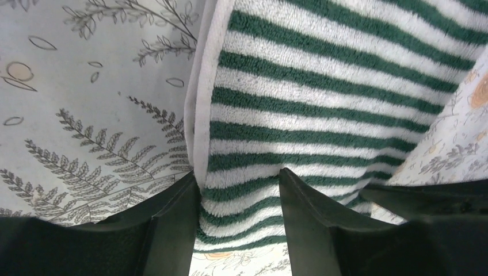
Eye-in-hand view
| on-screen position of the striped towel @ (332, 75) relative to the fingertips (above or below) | Above. |
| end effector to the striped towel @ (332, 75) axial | 1.5 inches. |
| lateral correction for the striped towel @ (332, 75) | Right. |
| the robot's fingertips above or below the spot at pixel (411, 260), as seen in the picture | Above. |
